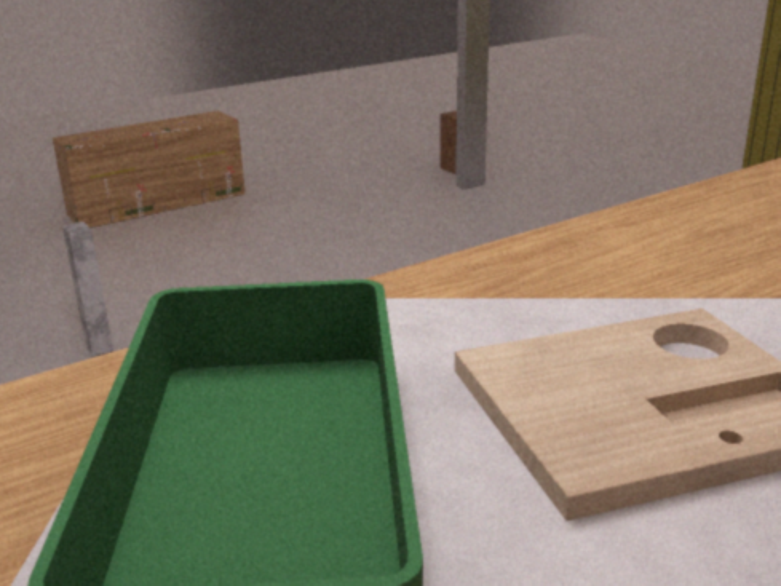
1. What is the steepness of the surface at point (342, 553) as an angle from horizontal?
0 deg
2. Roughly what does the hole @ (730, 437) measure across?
0.5 inches
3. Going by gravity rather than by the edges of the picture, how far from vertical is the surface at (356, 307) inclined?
0 deg
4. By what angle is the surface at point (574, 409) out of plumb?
90 deg
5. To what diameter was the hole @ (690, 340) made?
1.8 inches
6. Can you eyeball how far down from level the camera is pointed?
26 deg
